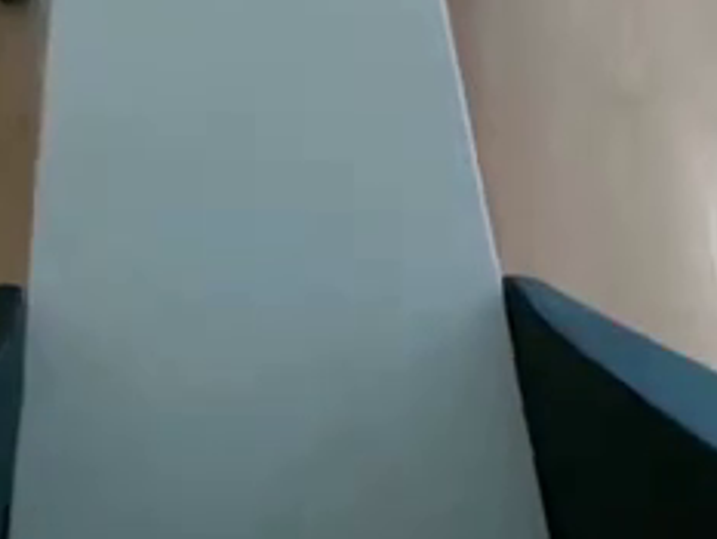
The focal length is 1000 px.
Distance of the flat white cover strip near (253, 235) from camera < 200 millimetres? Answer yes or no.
yes
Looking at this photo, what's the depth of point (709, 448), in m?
Looks like 0.075 metres.
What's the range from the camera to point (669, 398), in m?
Approximately 0.083 metres.
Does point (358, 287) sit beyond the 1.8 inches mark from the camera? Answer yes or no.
yes
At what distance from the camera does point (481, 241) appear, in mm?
I'd estimate 106 millimetres.
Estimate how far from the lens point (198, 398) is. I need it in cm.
Maybe 9.4 centimetres.
